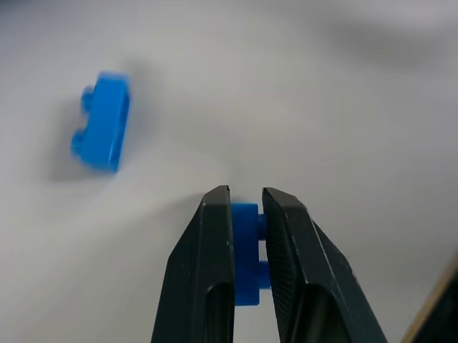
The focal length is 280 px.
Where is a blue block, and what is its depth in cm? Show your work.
Position in the image: (247, 251)
Edges: (249, 203), (253, 305)
Span in pixels = √((253 − 249)² + (305 − 203)²) = 102 px
Real span ≈ 3.2 cm
Depth = focal length × real span ÷ span in pixels = 280 × 3.2 ÷ 102 = 8.8 cm
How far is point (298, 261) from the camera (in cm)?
6.2
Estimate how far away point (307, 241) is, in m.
0.066
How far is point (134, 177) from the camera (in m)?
0.109
